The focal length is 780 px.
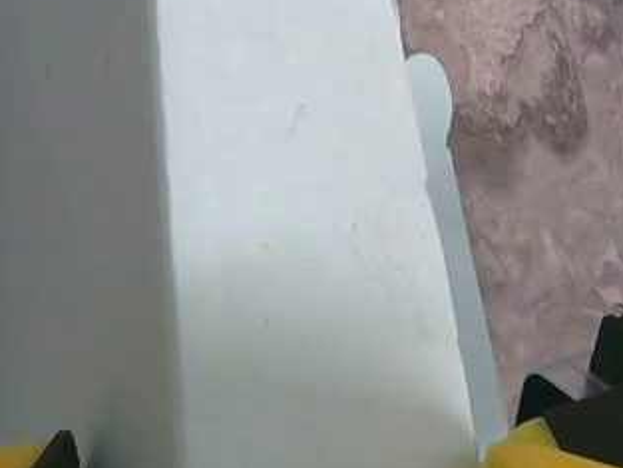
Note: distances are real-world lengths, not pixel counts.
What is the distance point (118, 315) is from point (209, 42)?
3.3cm

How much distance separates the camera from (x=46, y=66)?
12.7cm

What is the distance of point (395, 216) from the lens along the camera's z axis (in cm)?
9.5

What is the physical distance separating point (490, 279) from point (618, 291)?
140 millimetres

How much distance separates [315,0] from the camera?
0.099 metres

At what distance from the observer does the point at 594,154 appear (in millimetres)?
482

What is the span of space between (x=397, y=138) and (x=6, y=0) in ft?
0.344

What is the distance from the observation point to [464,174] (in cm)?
34.9

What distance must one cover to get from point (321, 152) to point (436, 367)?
2.8 centimetres

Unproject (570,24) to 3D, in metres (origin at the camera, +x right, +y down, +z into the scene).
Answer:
(0.174, -0.141, 0.529)

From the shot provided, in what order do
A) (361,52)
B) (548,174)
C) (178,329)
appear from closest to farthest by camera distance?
(178,329) → (361,52) → (548,174)

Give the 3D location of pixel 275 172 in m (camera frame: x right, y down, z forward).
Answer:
(-0.004, -0.007, 0.088)

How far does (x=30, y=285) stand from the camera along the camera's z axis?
0.416 ft

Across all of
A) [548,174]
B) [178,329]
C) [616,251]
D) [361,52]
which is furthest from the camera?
[616,251]

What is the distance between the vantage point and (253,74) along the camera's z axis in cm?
9.1

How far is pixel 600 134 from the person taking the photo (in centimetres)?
50.2

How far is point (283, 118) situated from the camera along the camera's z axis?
9.1cm

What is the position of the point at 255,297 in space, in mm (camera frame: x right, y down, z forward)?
(-6, 7, 82)

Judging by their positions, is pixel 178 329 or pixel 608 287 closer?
pixel 178 329

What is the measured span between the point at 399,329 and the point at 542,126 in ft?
1.218

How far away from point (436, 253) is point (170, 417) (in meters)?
0.039

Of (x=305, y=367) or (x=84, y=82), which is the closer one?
(x=305, y=367)
